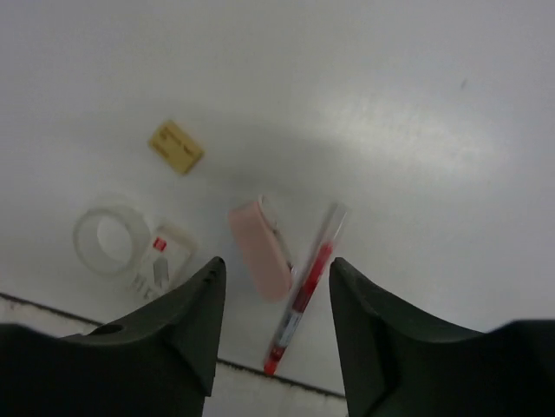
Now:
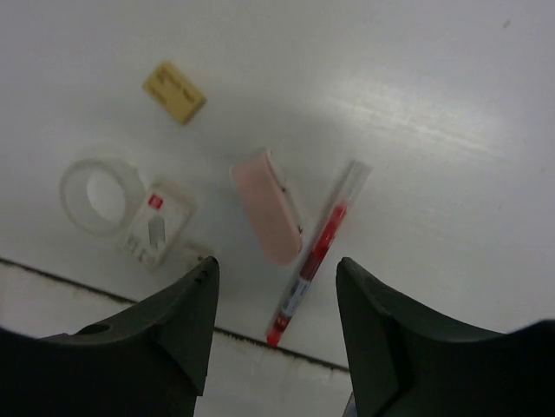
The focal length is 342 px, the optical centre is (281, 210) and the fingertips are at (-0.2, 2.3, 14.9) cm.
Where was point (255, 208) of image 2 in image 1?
[249, 251]
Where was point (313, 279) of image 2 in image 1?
[304, 311]
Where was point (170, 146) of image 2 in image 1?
[172, 193]
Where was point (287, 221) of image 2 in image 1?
[277, 261]
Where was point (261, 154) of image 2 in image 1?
[253, 202]
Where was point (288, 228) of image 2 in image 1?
[278, 267]
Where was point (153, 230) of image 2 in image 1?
[158, 270]
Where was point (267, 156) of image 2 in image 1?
[259, 204]
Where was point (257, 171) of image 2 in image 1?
[250, 218]
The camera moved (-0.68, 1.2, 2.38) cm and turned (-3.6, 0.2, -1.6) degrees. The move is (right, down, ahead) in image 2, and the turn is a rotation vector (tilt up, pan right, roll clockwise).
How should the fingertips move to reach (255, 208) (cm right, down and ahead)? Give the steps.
Same point in image 1: (249, 251)
Lens distortion: small
Corrected for the turn = (249, 251) rotated by (3.6, -0.2, 1.6) degrees = (247, 228)
Parallax in y = 228 - 208 = 20 px
Pixels from centre = 228 - 210 = 18 px
Depth = (focal length * move down - pixels from centre * move ahead) / parallax = (342 * 1.2 - 18 * 2.38) / 20 = (410.4 - 42.84) / 20 = 367.56 / 20 = 18.4 cm
Right of the camera = (x - centre x) * depth / focal length = (255 - 281) * 18.4 / 342 = -1.4 cm
Down from the camera = (y - centre y) * depth / focal length = (208 - 210) * 18.4 / 342 = -0.1 cm
Offset = (right, down, depth) - fingertips = (-1.4, -0.1, 18.4) - (-0.2, 2.3, 14.9) = (-1.2, -2.4, 3.5) cm
Would closing now pinch that exact spot? no
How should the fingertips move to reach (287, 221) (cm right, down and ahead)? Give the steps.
Same point in image 1: (277, 261)
Lens distortion: small
Corrected for the turn = (277, 261) rotated by (3.6, -0.2, 1.6) degrees = (275, 239)
Parallax in y = 239 - 221 = 18 px
Pixels from centre = 239 - 210 = 29 px
Depth = (focal length * move down - pixels from centre * move ahead) / parallax = (342 * 1.2 - 29 * 2.38) / 18 = (410.4 - 69.02) / 18 = 341.38 / 18 = 19.0 cm
Right of the camera = (x - centre x) * depth / focal length = (287 - 281) * 19.0 / 342 = 0.3 cm
Down from the camera = (y - centre y) * depth / focal length = (221 - 210) * 19.0 / 342 = 0.6 cm
Offset = (right, down, depth) - fingertips = (0.3, 0.6, 19.0) - (-0.2, 2.3, 14.9) = (0.5, -1.7, 4.1) cm
Would closing now pinch that exact spot? no
